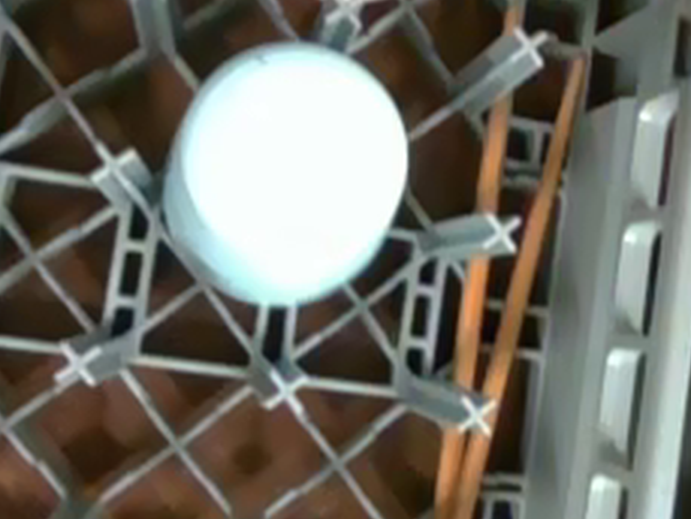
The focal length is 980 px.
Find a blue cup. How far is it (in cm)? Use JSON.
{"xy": [285, 173], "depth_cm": 24.6}
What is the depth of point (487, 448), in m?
0.34
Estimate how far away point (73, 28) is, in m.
0.34
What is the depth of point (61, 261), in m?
0.33
